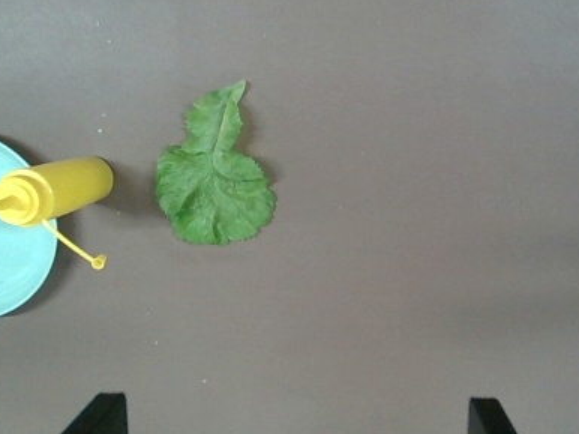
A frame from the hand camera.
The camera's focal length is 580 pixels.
(1) how far forward must the claw go to be level with the yellow squeeze bottle @ (32, 195)
Solution: around 296mm
(2) Lateral offset, tool tip to the yellow squeeze bottle @ (32, 195)?
Solution: left: 229mm
(3) wrist view, how much up or down to line the jaws with the yellow squeeze bottle @ (32, 195)?
Solution: up: 29mm
